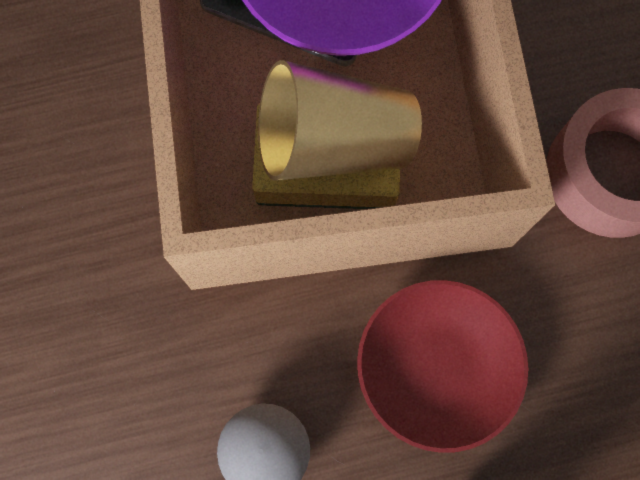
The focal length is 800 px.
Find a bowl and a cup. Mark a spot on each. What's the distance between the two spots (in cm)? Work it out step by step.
Bowl: at (442, 366), depth: about 61.8 cm
Cup: at (333, 124), depth: about 53.2 cm
Gap across the image: about 19.5 cm
Depth gap = 61.8 - 53.2 = 8.6 cm
Distance = sqrt(gap across the image^2 + depth gap^2) = sqrt(19.5^2 + 8.6^2) = 21.3 cm
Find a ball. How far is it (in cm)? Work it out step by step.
Location: (263, 445)
Opposite edges: (218, 442), (308, 442)
Apparent size = 308 - 218 = 90 px
Physical size: about 6.3 cm
Distance from the camera = focal length * physical size / apparent size = 800 * 6.3 / 90 = 56.0 cm
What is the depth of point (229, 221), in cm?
64.6
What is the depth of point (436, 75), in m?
0.68
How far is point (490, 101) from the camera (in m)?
0.60
